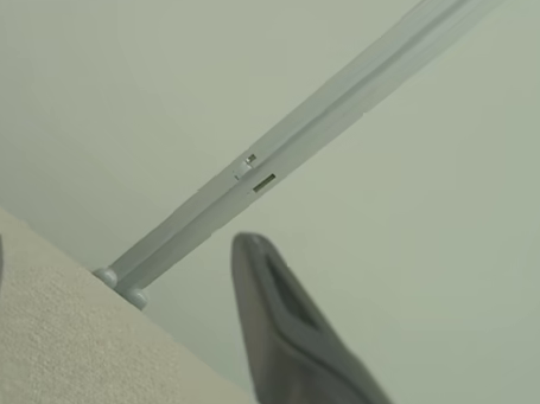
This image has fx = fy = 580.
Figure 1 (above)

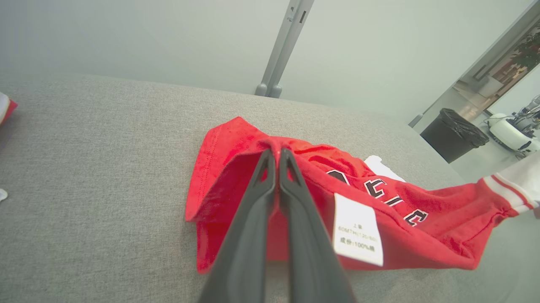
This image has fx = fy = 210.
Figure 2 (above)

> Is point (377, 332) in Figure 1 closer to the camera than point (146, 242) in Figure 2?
No.
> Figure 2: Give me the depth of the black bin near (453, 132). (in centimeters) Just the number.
106
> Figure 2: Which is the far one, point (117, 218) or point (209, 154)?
point (209, 154)
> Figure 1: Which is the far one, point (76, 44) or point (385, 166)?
point (385, 166)
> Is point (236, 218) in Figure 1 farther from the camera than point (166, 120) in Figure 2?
Yes.
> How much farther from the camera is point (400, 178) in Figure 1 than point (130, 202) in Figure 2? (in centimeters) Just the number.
67
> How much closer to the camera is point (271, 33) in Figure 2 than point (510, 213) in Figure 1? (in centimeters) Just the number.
33
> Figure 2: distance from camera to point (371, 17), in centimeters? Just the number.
68
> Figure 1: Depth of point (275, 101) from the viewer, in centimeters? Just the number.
76
